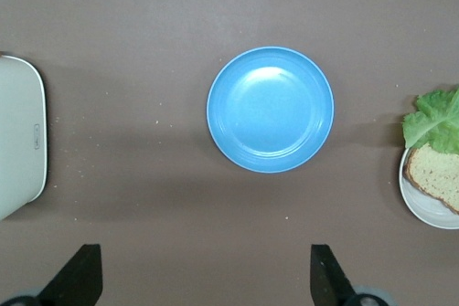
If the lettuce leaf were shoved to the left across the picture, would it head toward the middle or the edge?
the middle
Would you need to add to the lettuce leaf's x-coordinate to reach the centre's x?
no
